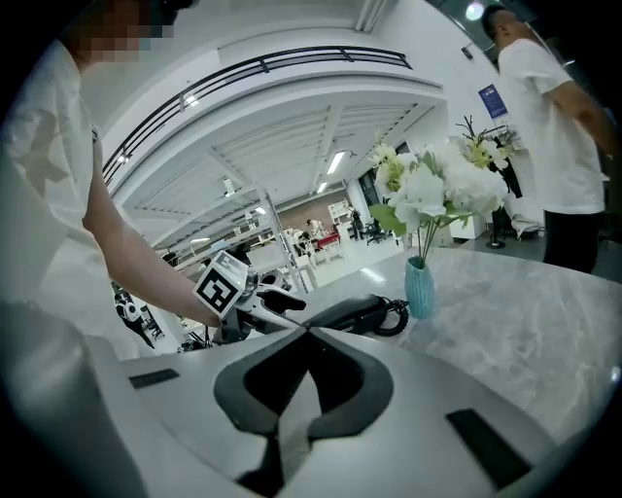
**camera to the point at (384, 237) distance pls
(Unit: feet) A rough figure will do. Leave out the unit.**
14

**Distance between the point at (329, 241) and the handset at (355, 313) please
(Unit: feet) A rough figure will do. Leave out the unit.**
13

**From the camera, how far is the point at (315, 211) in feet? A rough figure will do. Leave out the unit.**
16

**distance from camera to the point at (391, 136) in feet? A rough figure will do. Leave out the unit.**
9

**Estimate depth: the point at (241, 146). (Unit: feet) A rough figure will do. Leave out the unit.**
6

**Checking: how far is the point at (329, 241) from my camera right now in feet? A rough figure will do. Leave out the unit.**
14

